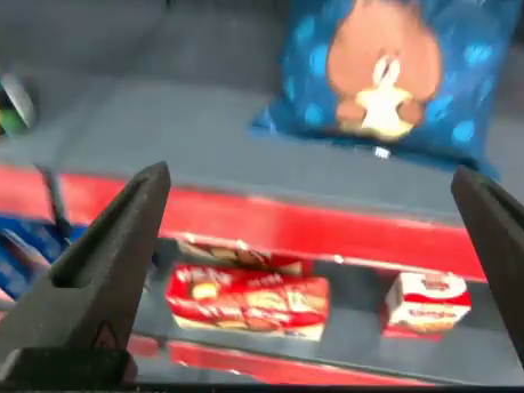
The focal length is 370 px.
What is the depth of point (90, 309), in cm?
7.2
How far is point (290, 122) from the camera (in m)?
0.325
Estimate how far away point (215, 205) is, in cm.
29.5
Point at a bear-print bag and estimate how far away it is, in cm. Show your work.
Location: (396, 48)
Edges: (289, 37), (497, 76)
Size in pixels = √((497 − 289)² + (76 − 37)²) = 212 px
Physical size ≈ 16.3 cm
Depth = focal length × physical size ÷ size in pixels = 370 × 16.3 ÷ 212 = 28.4 cm
